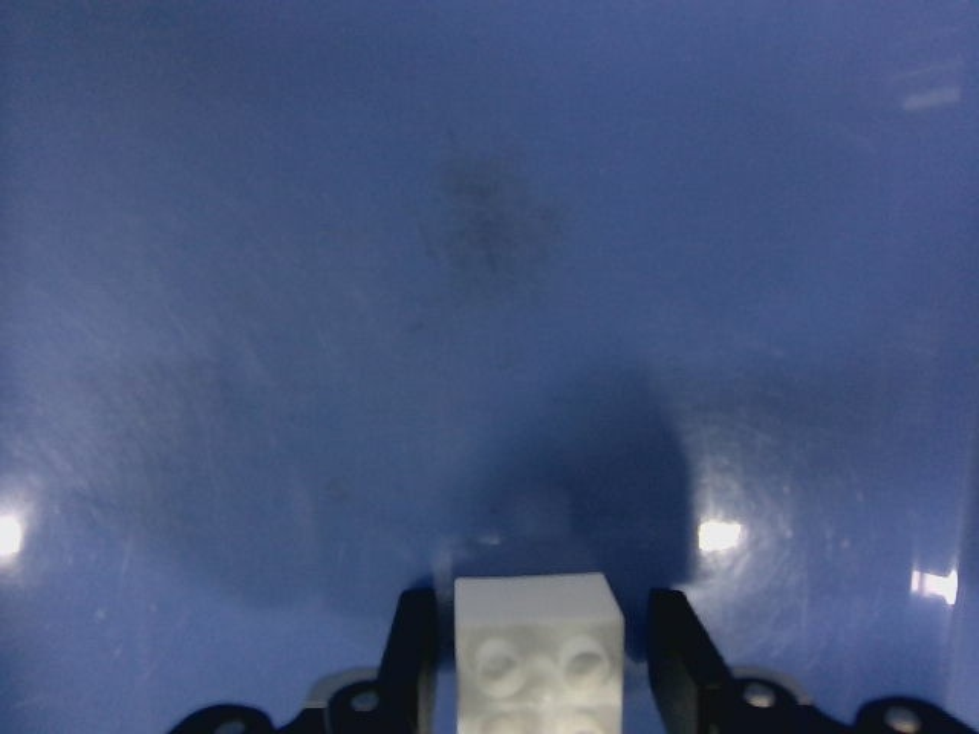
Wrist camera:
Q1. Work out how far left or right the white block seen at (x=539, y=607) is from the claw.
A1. Left by 0.3 cm

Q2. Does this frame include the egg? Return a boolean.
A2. False

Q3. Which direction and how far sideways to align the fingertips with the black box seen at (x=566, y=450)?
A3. Not found

